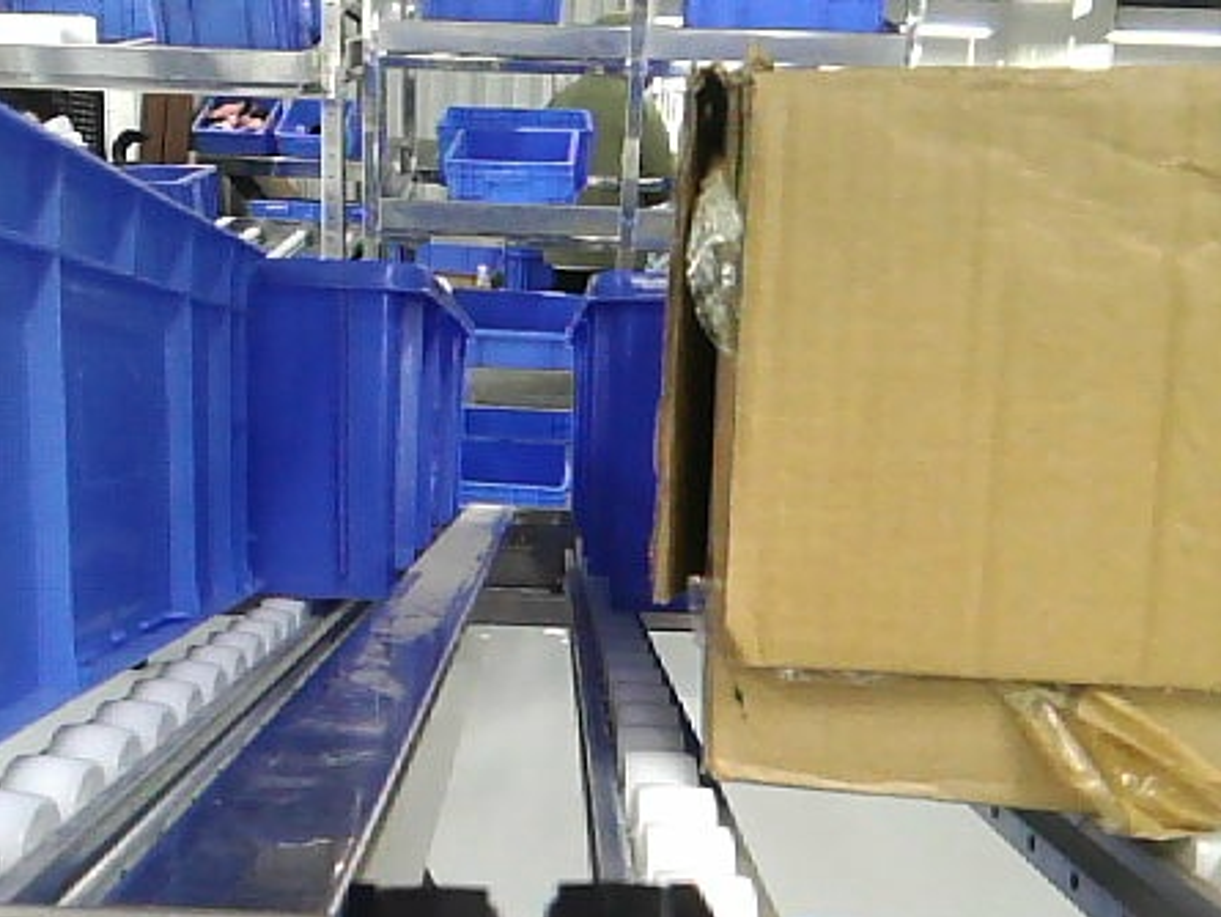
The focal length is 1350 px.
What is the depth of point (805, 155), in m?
0.343
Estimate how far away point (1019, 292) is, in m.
0.338
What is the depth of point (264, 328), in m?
0.665
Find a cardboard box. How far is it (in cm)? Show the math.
Location: (1044, 432)
Endpoints: (1027, 72), (1027, 805)
Span in the image = 805 - 72 = 733 px
True span: about 18.5 cm
Depth = focal length * true span / span in the image = 1350 * 18.5 / 733 = 34.1 cm
